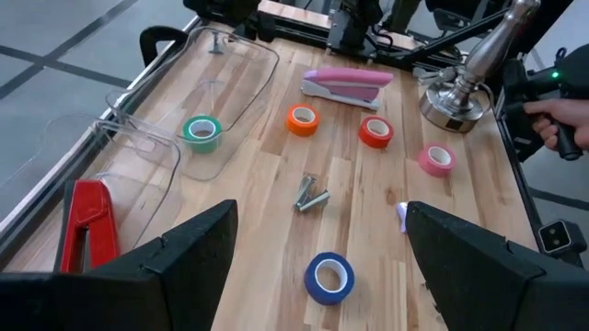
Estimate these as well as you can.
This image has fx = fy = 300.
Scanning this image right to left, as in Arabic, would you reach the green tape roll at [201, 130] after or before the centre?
After.

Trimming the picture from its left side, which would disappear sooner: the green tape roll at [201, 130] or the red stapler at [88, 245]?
The red stapler.

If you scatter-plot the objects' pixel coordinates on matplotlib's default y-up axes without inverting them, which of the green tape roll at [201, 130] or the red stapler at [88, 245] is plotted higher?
The red stapler.

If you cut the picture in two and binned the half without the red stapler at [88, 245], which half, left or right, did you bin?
Right.

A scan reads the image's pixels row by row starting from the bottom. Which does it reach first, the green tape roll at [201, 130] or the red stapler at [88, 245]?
The red stapler.

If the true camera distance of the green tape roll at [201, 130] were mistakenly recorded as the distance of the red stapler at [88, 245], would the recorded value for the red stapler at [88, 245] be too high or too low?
Too high.

